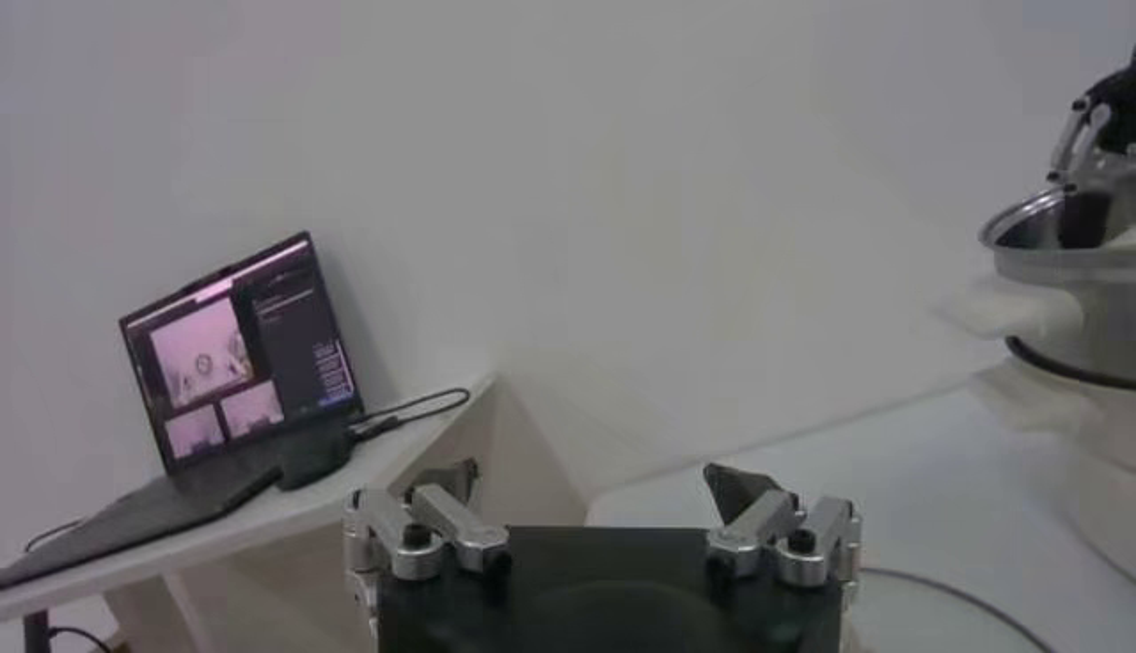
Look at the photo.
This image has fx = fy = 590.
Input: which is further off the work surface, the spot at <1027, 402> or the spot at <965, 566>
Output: the spot at <1027, 402>
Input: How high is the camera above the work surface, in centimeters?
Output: 32.5 centimeters
